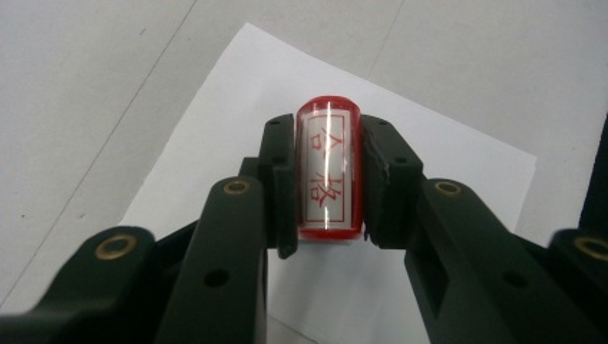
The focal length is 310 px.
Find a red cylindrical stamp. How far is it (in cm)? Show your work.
Location: (327, 121)
Opposite edges: (326, 96), (331, 238)
Size in the image = √((331 - 326)² + (238 - 96)²) = 142 px
Actual size ≈ 4.8 cm
Distance from the camera = focal length × actual size / size in the image = 310 × 4.8 / 142 = 10.5 cm
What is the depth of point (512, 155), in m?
0.140
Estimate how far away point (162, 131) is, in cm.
13.6
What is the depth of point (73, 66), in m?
0.142
